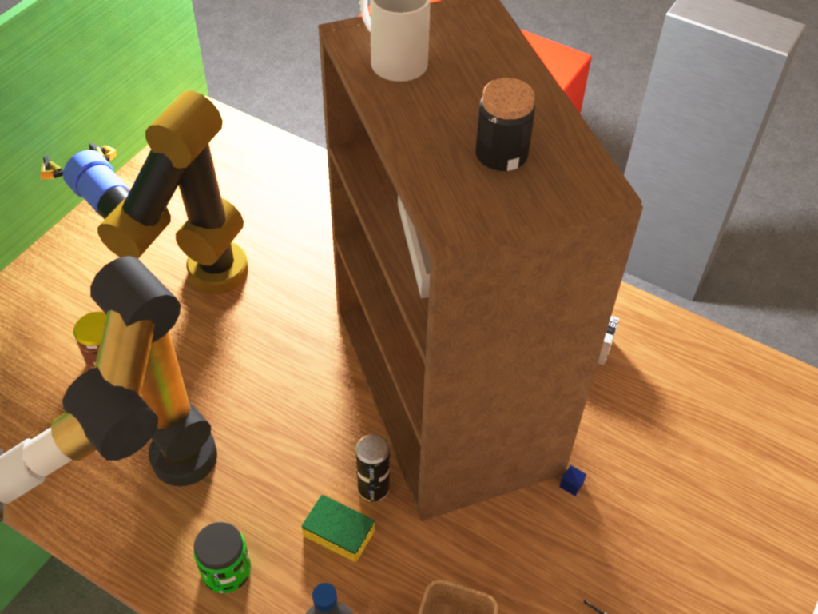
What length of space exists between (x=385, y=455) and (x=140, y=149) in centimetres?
99.7

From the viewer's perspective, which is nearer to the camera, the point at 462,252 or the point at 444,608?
the point at 462,252

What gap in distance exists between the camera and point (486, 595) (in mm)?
1427

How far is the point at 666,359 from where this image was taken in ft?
5.888

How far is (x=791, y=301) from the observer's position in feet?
10.081

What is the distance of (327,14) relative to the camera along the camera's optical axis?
397.1cm

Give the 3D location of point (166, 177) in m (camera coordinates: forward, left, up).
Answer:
(1.642, 0.409, 0.219)

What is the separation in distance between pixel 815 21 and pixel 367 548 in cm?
337.7

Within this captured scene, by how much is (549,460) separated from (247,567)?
0.507 metres

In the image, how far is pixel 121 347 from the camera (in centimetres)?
125.5

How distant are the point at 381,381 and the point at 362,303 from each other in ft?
0.676

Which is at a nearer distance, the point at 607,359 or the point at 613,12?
the point at 607,359

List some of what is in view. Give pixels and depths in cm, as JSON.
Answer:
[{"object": "jar", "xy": [222, 557], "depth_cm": 143.6}, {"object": "sponge", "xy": [338, 528], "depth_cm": 153.6}]

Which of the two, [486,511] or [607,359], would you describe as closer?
[486,511]

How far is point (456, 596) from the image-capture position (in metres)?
1.458

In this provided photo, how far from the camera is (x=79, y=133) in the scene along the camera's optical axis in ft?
6.314

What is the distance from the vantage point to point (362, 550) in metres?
1.543

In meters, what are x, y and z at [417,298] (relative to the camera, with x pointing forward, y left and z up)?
(1.316, -0.011, 0.011)
